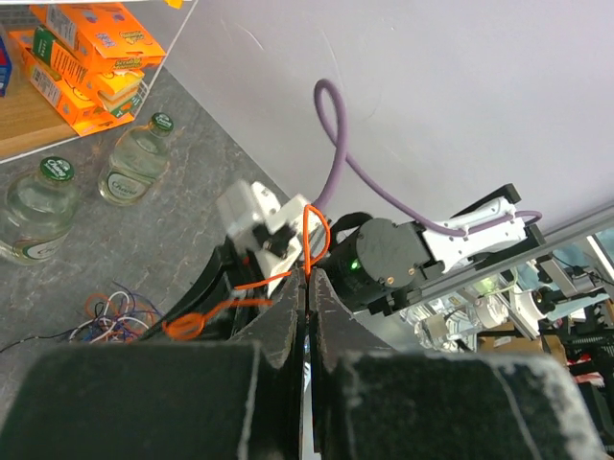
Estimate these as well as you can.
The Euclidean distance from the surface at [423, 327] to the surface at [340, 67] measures 63.1 centimetres.
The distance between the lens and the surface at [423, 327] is 92.8 centimetres.
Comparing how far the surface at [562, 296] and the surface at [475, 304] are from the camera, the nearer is the surface at [475, 304].
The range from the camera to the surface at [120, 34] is 50.2 centimetres.
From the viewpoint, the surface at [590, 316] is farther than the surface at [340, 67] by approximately 317.5 centimetres.
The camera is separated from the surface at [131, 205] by 56.4 centimetres.
